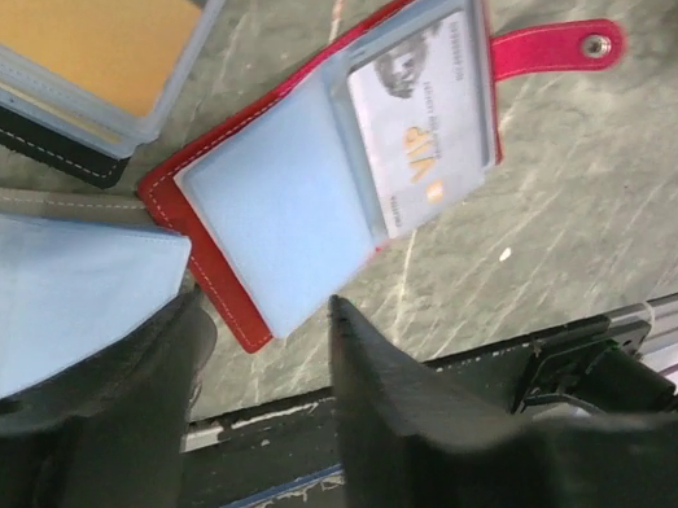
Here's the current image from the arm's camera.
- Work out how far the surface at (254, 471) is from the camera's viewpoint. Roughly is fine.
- 30 centimetres.
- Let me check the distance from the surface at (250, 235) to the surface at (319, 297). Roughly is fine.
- 5 centimetres.
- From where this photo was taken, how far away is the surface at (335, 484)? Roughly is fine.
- 35 centimetres.
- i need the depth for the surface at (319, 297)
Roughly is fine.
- 24 centimetres.
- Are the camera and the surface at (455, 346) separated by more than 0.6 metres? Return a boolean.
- False
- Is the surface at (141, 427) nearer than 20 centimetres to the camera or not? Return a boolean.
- True
